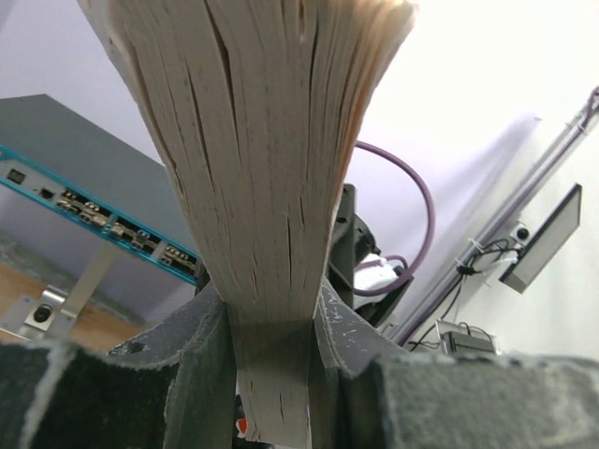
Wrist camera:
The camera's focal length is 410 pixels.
Give the depth of the spot at pixel 444,193 relative to the camera. (in inches) Round it. Number only.
Answer: 32
Give the depth of the spot at pixel 190,208 relative to the camera. (in inches) Round it. Number only.
Answer: 3
Give the depth of the spot at pixel 479,186 relative to the camera. (in inches) Round it. Number only.
Answer: 32
Give the depth of the spot at pixel 217,332 relative to the camera. (in inches) Round it. Number only.
Answer: 3
Give the depth of the spot at pixel 489,63 relative to the camera. (in inches) Round it. Number only.
Answer: 29
